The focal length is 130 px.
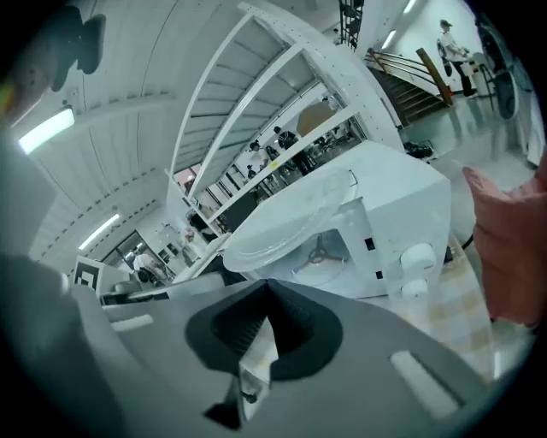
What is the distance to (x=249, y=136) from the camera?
120.5 cm

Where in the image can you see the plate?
[286,222]

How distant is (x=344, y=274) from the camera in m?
0.27

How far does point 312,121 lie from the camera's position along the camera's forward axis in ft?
1.85

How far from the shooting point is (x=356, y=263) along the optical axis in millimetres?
168

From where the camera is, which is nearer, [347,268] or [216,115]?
[347,268]

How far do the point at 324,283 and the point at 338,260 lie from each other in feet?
0.24

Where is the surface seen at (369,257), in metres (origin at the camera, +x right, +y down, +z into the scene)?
(0.137, 0.057, 0.153)

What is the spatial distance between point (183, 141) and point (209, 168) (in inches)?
16.47

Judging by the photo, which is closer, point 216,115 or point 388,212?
point 388,212

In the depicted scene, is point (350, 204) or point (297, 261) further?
point (297, 261)

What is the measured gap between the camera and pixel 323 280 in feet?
0.97

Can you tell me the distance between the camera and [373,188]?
111 mm

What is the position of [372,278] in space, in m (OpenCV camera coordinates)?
(0.168, 0.104, 0.173)

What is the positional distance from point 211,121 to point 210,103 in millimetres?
265

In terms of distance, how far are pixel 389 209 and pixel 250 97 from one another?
85.2 centimetres

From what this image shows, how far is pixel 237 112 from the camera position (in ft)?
2.15

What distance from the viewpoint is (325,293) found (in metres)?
0.07
